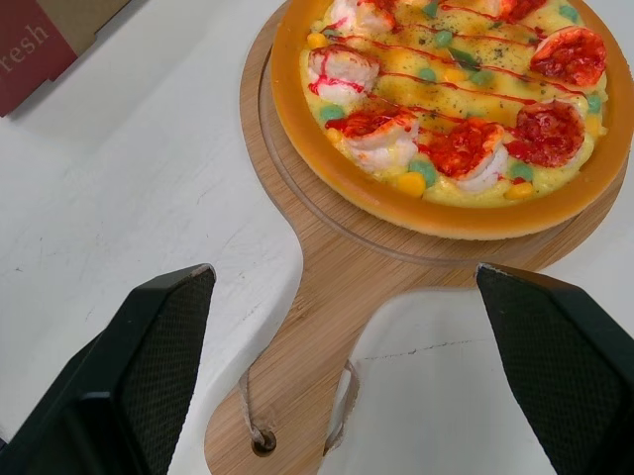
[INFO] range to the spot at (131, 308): 71 mm
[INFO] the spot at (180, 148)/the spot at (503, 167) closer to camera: The spot at (503, 167)
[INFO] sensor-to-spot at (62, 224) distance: 175 mm
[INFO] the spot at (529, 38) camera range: 175 mm
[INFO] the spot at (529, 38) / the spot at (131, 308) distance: 196 mm
